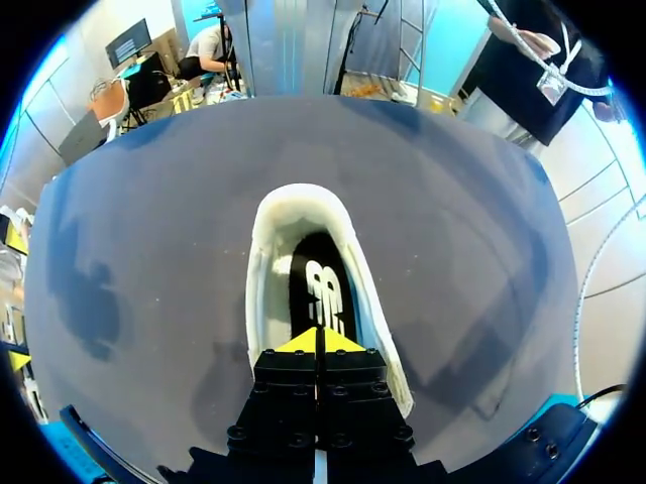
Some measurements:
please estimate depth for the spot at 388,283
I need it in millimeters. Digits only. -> 206
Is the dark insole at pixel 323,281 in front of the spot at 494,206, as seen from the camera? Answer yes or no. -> Yes.
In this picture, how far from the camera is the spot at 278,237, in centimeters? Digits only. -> 11
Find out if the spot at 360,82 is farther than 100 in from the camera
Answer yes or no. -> No.
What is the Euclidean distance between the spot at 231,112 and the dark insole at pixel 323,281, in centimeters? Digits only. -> 30
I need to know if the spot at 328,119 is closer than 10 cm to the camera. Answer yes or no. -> No.
